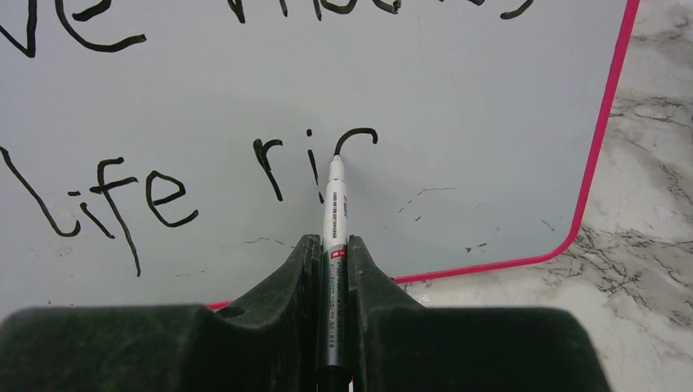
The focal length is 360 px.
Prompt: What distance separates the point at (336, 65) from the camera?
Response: Roughly 17.1cm

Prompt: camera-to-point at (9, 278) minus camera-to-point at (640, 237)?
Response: Roughly -5.3cm

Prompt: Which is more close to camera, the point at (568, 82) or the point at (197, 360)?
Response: The point at (197, 360)

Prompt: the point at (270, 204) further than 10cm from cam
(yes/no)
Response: Yes

